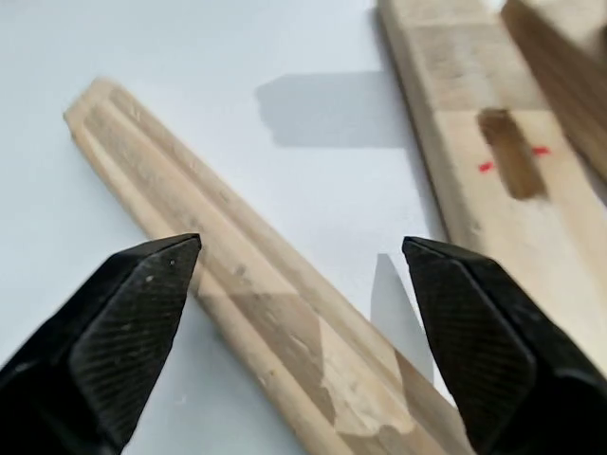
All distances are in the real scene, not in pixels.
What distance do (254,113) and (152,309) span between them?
0.359 feet

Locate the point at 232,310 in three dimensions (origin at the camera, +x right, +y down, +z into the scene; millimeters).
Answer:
(-23, 24, 93)

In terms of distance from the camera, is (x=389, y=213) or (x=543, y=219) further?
(x=389, y=213)

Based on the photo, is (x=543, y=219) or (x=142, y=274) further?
(x=543, y=219)

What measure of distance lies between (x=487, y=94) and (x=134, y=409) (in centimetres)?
15.0

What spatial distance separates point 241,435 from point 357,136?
0.125m

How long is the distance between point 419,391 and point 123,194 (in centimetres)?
12.7

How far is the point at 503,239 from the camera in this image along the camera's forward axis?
92 mm

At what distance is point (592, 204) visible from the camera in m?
0.094

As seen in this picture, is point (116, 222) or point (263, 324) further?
point (116, 222)

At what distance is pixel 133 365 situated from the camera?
0.208 ft

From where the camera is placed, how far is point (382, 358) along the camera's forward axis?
86 millimetres

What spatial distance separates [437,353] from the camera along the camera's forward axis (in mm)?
79

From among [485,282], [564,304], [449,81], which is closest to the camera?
[485,282]

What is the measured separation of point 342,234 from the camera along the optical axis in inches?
4.58

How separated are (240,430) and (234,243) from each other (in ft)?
0.199

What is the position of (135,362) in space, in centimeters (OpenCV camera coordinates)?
(-3.7, 2.8, 6.4)

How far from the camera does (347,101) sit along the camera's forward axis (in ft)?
0.456

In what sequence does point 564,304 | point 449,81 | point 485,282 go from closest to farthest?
point 485,282
point 564,304
point 449,81

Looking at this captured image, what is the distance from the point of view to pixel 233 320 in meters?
0.093

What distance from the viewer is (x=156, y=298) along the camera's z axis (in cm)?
7.2

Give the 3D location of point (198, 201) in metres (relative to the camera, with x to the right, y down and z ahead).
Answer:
(-0.039, -0.013, 0.109)

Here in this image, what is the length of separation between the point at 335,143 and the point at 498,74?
6.9 cm
